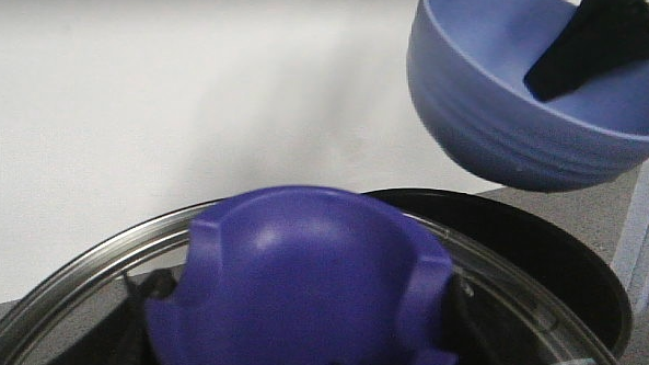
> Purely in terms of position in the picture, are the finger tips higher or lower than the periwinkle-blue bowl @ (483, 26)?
lower
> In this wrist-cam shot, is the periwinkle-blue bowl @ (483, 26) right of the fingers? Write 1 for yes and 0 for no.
1
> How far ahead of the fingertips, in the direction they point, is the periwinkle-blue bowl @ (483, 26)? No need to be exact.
24 cm
